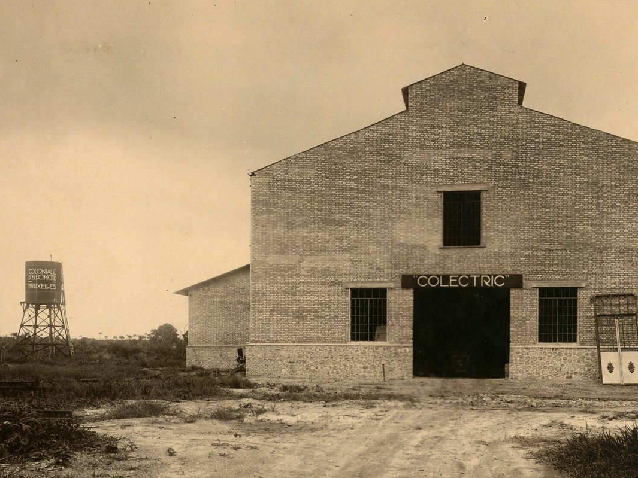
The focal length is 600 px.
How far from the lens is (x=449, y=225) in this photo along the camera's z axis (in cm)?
2143

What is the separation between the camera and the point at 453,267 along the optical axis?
21.0 meters

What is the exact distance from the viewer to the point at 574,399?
15.4m

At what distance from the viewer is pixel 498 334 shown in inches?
922

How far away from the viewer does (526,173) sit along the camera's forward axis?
817 inches

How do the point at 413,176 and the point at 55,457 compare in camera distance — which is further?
the point at 413,176

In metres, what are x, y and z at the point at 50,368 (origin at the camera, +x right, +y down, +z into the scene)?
(-10.35, 5.01, 23.48)

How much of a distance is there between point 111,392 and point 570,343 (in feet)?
48.2

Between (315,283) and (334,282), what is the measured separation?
0.71m

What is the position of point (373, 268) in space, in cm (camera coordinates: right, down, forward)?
(198, 108, 2156)

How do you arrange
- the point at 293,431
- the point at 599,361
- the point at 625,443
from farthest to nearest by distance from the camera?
the point at 599,361 → the point at 293,431 → the point at 625,443

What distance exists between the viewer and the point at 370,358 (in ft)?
69.8

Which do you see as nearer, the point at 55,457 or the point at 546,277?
the point at 55,457

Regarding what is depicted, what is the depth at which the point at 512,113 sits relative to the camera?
69.2ft

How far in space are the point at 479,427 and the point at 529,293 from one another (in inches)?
393

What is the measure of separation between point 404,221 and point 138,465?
1475 cm

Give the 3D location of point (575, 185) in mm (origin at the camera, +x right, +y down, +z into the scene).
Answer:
(8866, -1861, 20340)

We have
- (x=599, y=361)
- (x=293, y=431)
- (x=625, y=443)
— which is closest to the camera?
(x=625, y=443)

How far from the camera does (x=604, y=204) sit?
20097 millimetres

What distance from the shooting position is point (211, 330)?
86.9 ft

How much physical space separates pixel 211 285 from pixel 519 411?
1619 centimetres

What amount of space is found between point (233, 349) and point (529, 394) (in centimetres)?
1334

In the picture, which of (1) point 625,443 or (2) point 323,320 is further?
(2) point 323,320
